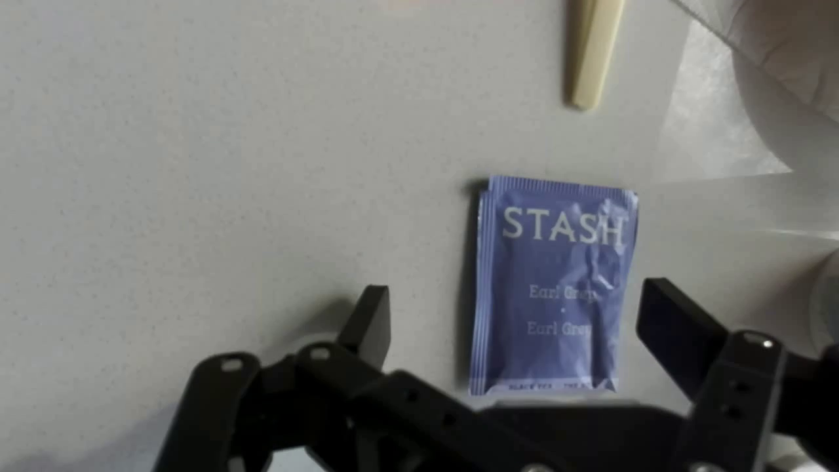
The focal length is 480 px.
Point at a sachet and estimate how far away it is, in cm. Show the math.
Location: (558, 294)
Endpoints: (548, 391), (559, 182)
Size in pixels = sqrt((559 - 548)^2 + (391 - 182)^2) = 209 px
Actual size: about 7.6 cm
Distance = focal length * actual size / size in pixels = 480 * 7.6 / 209 = 17.5 cm
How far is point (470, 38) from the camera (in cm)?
16.4
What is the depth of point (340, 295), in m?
0.157
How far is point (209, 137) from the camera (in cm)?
14.2
